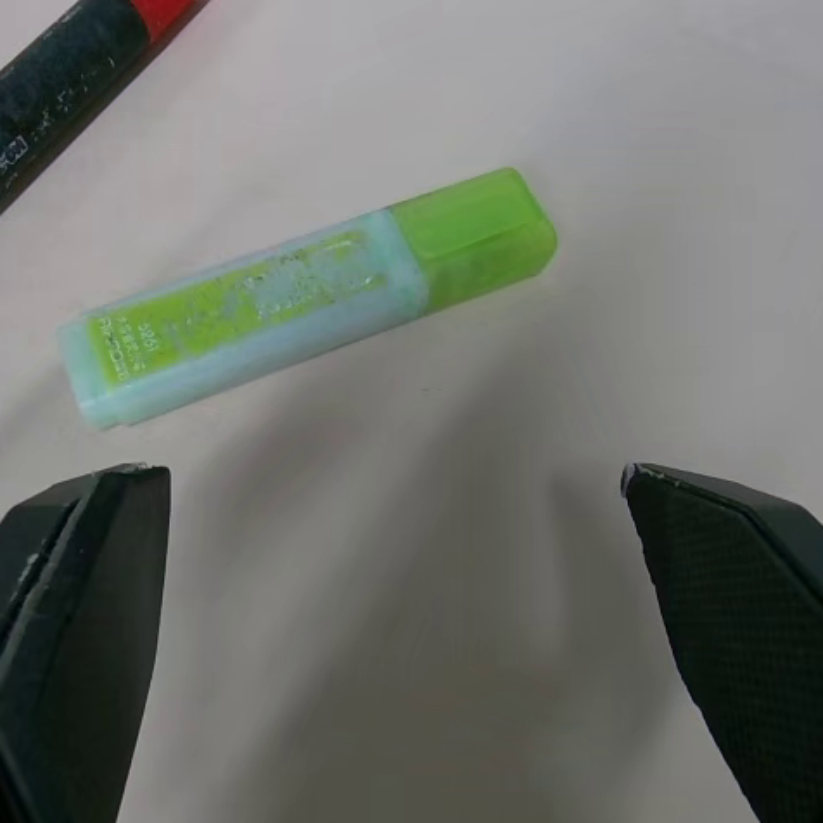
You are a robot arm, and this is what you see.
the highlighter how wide 2.4 cm
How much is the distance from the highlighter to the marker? 7.4 cm
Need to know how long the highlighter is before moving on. 10.2 cm
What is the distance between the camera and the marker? 14.6 cm
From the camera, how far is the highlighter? 13.7 cm
